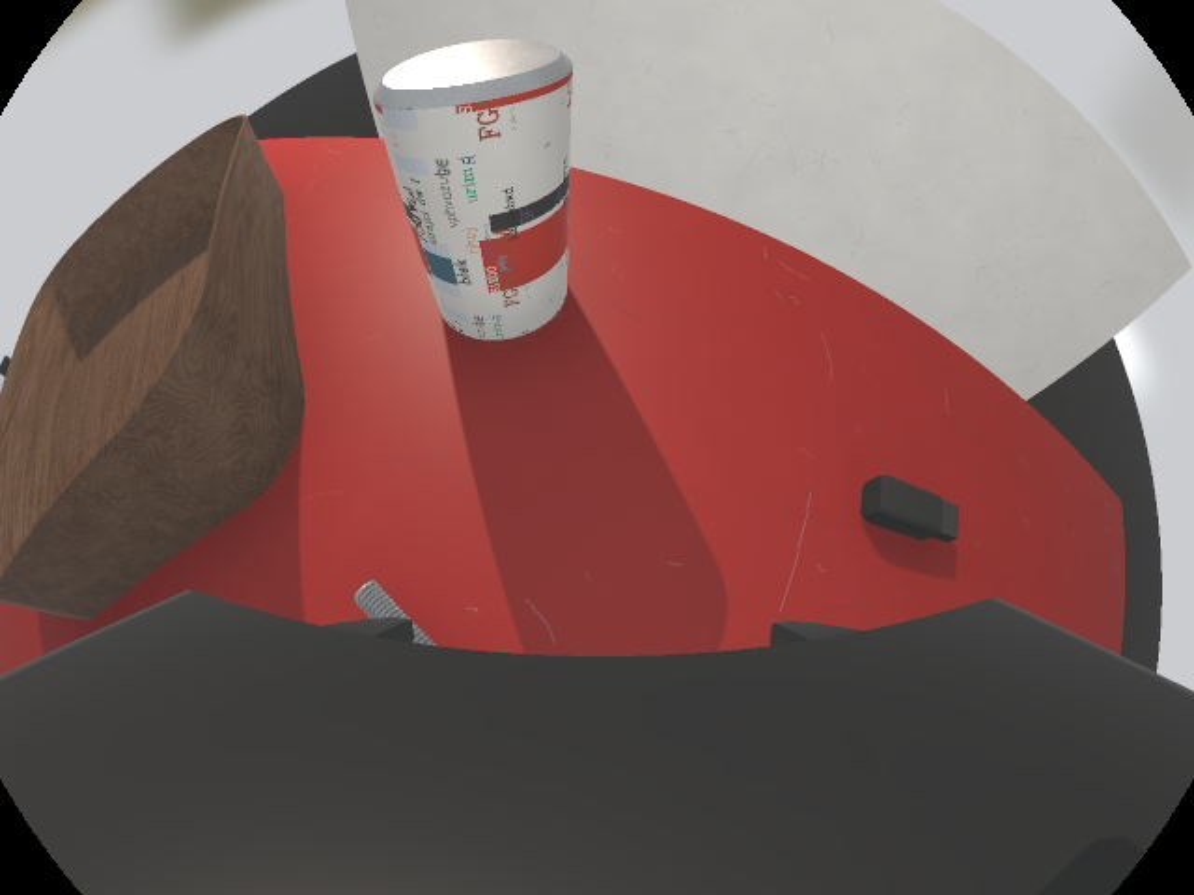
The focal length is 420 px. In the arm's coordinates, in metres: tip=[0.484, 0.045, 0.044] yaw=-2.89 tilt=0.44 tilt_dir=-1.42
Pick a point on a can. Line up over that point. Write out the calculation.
Can: pixel (485, 178)
Spot straight below the gripper: (582, 628)
Error right in the image ≈ -0.036 m
Error up in the image ≈ 0.124 m
Image right, in the arm's axes = (cos(yaw), sin(yaw)) = (cos(-2.89), sin(-2.89)) = (-0.969, -0.249)
Image up, in the arm's axes = (-sin(yaw), cos(yaw)) = (0.249, -0.969)
Move = error right * image right + error up * image up = -0.036 * (-0.969, -0.249) + 0.124 * (0.249, -0.969) = (0.066, -0.111) m
Goal = tip + move = (0.484, 0.045) + (0.066, -0.111) = (0.550, -0.066) m
Length of the move = sqrt(0.066^2 + (-0.111)^2) = 0.129 m
Lined up before the move (within 0.02 m)? 0.129 >= 0.02, so no
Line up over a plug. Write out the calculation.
Plug: pixel (909, 509)
Spot straight below the gripper: (582, 628)
Error right in the image ≈ 0.145 m
Error up in the image ≈ 0.040 m
Image right, in the arm's axes = (cos(yaw), sin(yaw)) = (cos(-2.89), sin(-2.89)) = (-0.969, -0.249)
Image up, in the arm's axes = (-sin(yaw), cos(yaw)) = (0.249, -0.969)
Move = error right * image right + error up * image up = 0.145 * (-0.969, -0.249) + 0.040 * (0.249, -0.969) = (-0.131, -0.075) m
Goal = tip + move = (0.484, 0.045) + (-0.131, -0.075) = (0.353, -0.030) m
Length of the move = sqrt((-0.131)^2 + (-0.075)^2) = 0.151 m
Lined up before the move (within 0.02 m)? 0.151 >= 0.02, so no
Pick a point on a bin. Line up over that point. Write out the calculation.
Bin: pixel (193, 411)
Spot straight below the gripper: (582, 628)
Error right in the image ≈ -0.143 m
Error up in the image ≈ 0.056 m
Image right, in the arm's axes = (cos(yaw), sin(yaw)) = (cos(-2.89), sin(-2.89)) = (-0.969, -0.249)
Image up, in the arm's axes = (-sin(yaw), cos(yaw)) = (0.249, -0.969)
Move = error right * image right + error up * image up = -0.143 * (-0.969, -0.249) + 0.056 * (0.249, -0.969) = (0.153, -0.019) m
Goal = tip + move = (0.484, 0.045) + (0.153, -0.019) = (0.637, 0.026) m
Length of the move = sqrt(0.153^2 + (-0.019)^2) = 0.154 m
Lined up before the move (within 0.02 m)? 0.154 >= 0.02, so no
